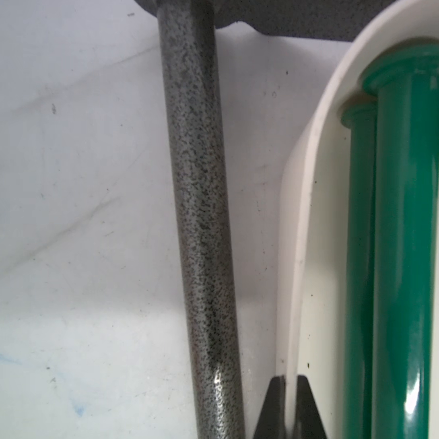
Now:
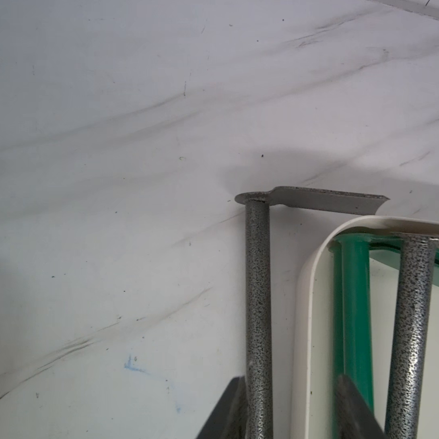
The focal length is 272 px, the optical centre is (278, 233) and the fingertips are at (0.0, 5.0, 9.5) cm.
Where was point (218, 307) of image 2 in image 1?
[133, 237]
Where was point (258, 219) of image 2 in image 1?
[186, 37]
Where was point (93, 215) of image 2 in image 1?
out of view
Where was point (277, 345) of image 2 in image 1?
[248, 301]
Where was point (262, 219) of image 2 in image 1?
[194, 37]
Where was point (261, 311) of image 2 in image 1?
[207, 242]
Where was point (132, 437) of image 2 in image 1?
out of view
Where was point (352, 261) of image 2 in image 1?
[404, 126]
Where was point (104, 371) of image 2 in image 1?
out of view
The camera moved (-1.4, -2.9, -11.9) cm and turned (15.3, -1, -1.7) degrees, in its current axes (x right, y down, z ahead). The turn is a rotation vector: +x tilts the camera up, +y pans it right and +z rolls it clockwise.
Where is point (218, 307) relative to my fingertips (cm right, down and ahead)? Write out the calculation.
Match in image 1: (133, 237)
Lens distortion: small
Without the rotation = (133, 237) rotated by (-15.3, 1, 1.7) degrees = (132, 307)
Shift in x = 132 − 218 = -86 px
Pixels from centre = 132 − 278 = -146 px
Depth = (focal length × move right − pixels from centre × move ahead) / shift = (272 × (-1.4) − (-146) × (-11.9)) / (-86) = (-380.8 − 1737.4) / (-86) = -2118.2 / (-86) = 24.6 cm
Right of the camera ≈ -5.4 cm
Down from the camera ≈ 6.3 cm
From the fingertips = (right, down, depth) − fingertips = (-5.4, 6.3, 24.6) − (0.0, 5.0, 9.5) = (-5.4, 1.3, 15.1) cm
Is that point where the fingertips would close? no
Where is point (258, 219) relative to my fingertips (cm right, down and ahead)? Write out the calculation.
Match in image 1: (186, 37)
Lens distortion: small
Without the rotation = (186, 37) rotated by (-15.3, 1, 1.7) degrees = (207, 130)
Shift in y = 130 − 219 = -89 px
Pixels from centre = 130 − 233 = -103 px
Depth = (focal length × move down − pixels from centre × move ahead) / shift = (272 × (-2.9) − (-103) × (-11.9)) / (-89) = (-788.8 − 1225.7) / (-89) = -2014.5 / (-89) = 22.6 cm
Right of the camera = (x − centre x) × depth / focal length = (258 − 278) × 22.6 / 272 = -1.7 cm
Down from the camera = (y − centre y) × depth / focal length = (219 − 233) × 22.6 / 272 = -1.2 cm
From the fingertips = (right, down, depth) − fingertips = (-1.7, -1.2, 22.6) − (0.0, 5.0, 9.5) = (-1.7, -6.2, 13.1) cm
Is that point where the fingertips would close? no
